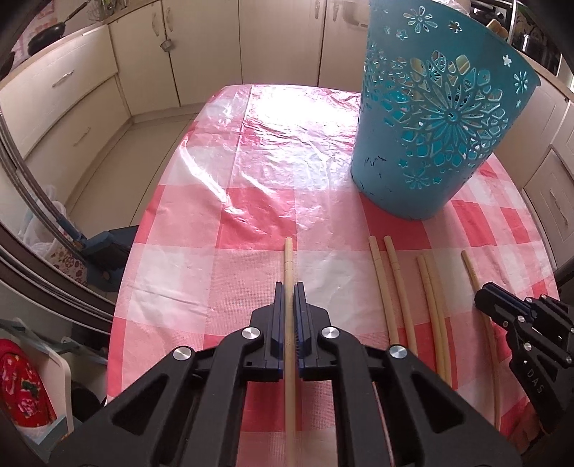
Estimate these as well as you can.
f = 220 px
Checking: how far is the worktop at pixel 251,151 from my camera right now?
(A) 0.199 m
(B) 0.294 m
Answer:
A
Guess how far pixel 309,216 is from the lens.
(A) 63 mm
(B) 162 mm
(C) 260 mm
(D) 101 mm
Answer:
B
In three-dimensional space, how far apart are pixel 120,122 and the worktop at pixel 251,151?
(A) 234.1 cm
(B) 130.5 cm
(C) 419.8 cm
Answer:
B
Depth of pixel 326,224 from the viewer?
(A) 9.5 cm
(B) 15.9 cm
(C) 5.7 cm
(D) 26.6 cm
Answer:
B
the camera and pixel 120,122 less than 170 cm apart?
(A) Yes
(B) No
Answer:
A
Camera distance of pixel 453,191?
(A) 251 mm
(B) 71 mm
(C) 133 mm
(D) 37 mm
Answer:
C
